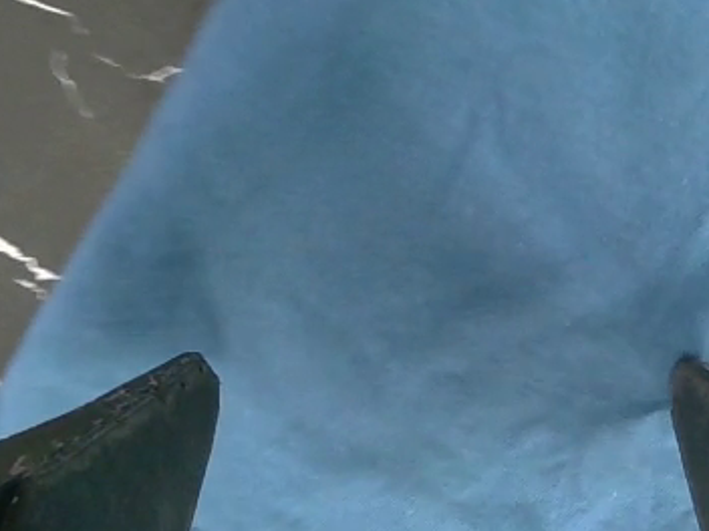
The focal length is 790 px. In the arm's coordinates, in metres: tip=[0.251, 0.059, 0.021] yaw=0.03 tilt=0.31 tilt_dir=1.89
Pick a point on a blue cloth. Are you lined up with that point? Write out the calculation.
Blue cloth: pixel (573, 89)
Going straight down, the gripper lands at: (454, 341)
Offset right in the picture ~ 0.019 m
Offset up in the picture ~ 0.053 m
Picture right, in the arm's axes = (cos(yaw), sin(yaw)) = (cos(0.03), sin(0.03)) = (1.000, 0.030)
Picture up, in the arm's axes = (-sin(yaw), cos(yaw)) = (-0.030, 1.000)
Move = offset right * picture right + offset up * picture up = 0.019 * (1.000, 0.030) + 0.053 * (-0.030, 1.000) = (0.017, 0.054) m
New position = tip + move = (0.251, 0.059) + (0.017, 0.054) = (0.268, 0.113) m
Length of the move = sqrt(0.017**2 + 0.054**2) = 0.057 m
Lined up (within 0.02 m)? 0.057 >= 0.02, so no
